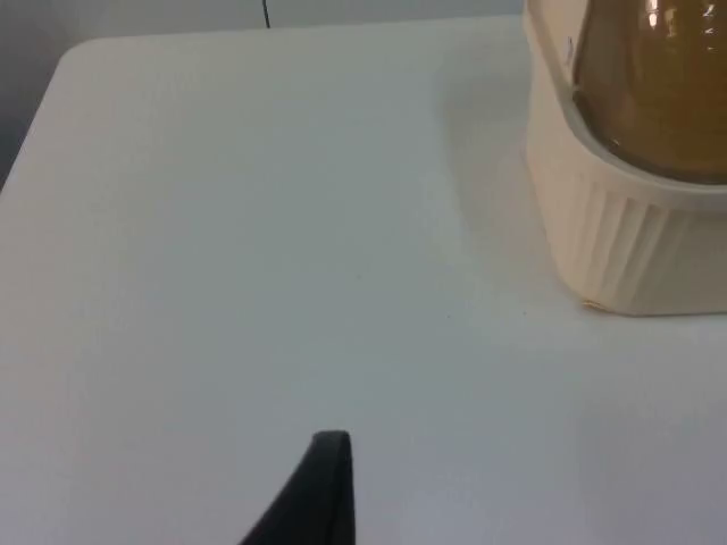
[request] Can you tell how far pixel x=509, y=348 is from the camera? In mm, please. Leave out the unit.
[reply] 473
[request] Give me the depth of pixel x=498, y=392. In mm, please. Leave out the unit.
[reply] 452
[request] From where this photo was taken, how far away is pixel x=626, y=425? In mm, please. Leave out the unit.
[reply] 433
